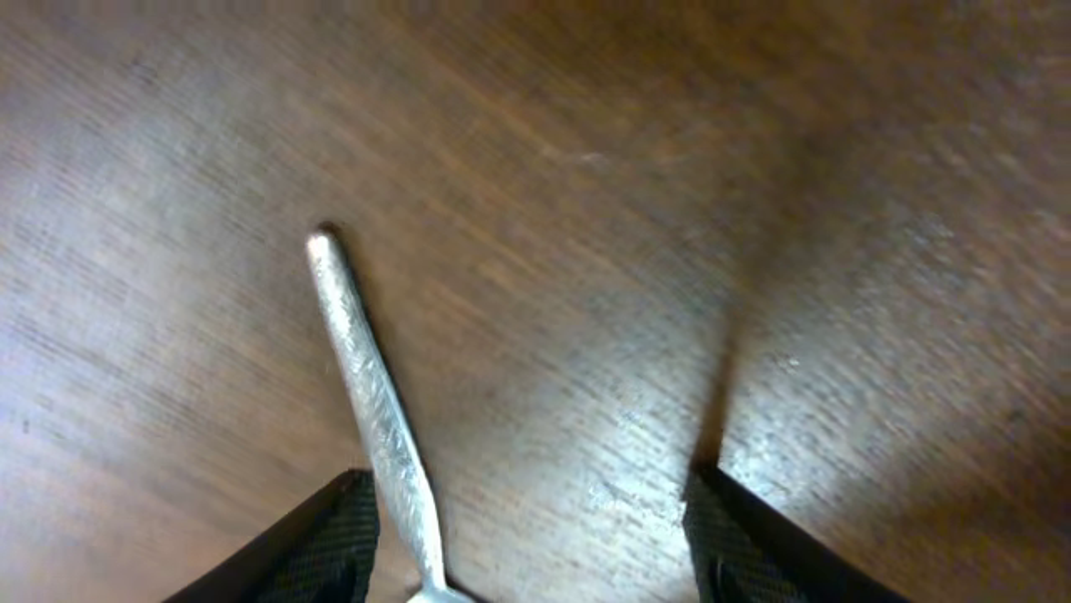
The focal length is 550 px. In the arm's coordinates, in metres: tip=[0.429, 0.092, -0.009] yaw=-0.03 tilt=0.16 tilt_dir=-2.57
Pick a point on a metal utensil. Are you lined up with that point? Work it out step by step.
Metal utensil: at (404, 484)
Spot straight below the gripper: (535, 476)
Gap right in the image ≈ -0.026 m
Gap up in the image ≈ -0.006 m
Image right, in the arm's axes = (cos(yaw), sin(yaw)) = (cos(-0.03), sin(-0.03)) = (1.000, -0.030)
Image up, in the arm's axes = (-sin(yaw), cos(yaw)) = (0.030, 1.000)
Move = gap right × image right + gap up × image up = -0.026 × (1.000, -0.030) + (-0.006) × (0.030, 1.000) = (-0.026, -0.005) m
Goal = tip + move = (0.429, 0.092) + (-0.026, -0.005) = (0.403, 0.087) m
Length of the move = √((-0.026)² + (-0.005)²) = 0.026 m
Lined up (within 0.02 m)? 0.026 ≥ 0.02, so no
